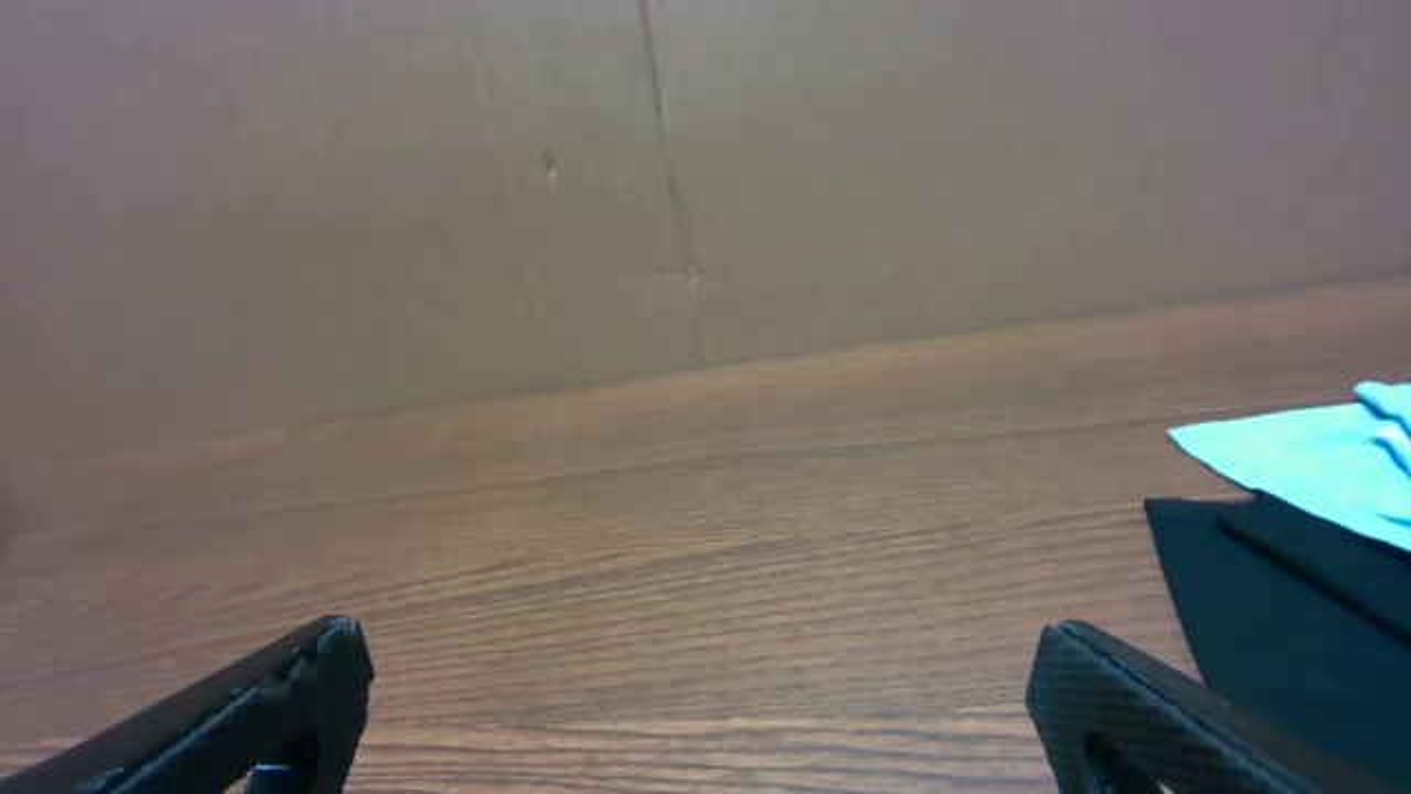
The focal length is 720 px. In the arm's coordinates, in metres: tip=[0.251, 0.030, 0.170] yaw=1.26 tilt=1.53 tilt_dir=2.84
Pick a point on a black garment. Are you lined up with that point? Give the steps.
Black garment: at (1290, 592)
Where the gripper would land if it went straight down: below the image
Offset right in the image ≈ 0.217 m
Offset up in the image ≈ 0.163 m
Image right, in the arm's axes = (cos(yaw), sin(yaw)) = (cos(1.26), sin(1.26)) = (0.306, 0.952)
Image up, in the arm's axes = (-sin(yaw), cos(yaw)) = (-0.952, 0.306)
Move = offset right × image right + offset up × image up = 0.217 × (0.306, 0.952) + 0.163 × (-0.952, 0.306) = (-0.089, 0.256) m
New position = tip + move = (0.251, 0.030) + (-0.089, 0.256) = (0.162, 0.286) m
Distance to move = √((-0.089)² + 0.256²) = 0.271 m
Lined up (within 0.02 m)? 0.271 ≥ 0.02, so no
